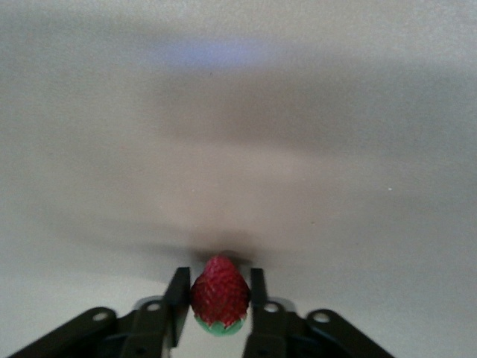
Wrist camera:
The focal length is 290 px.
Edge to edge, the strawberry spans 1.1 inches.
